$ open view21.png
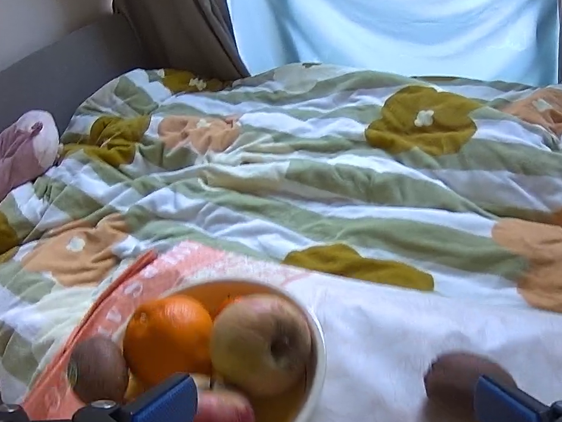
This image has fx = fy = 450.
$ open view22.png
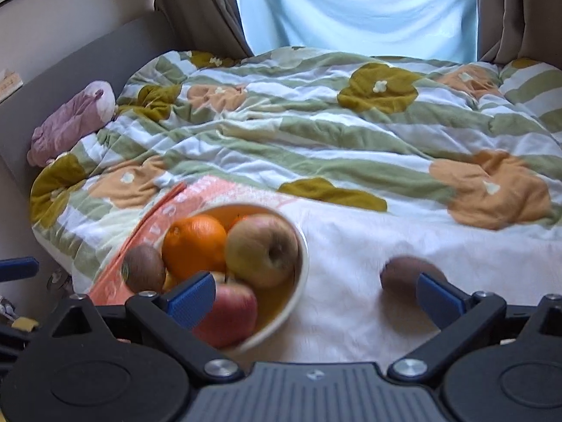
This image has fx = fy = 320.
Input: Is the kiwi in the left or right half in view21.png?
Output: left
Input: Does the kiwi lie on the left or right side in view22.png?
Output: left
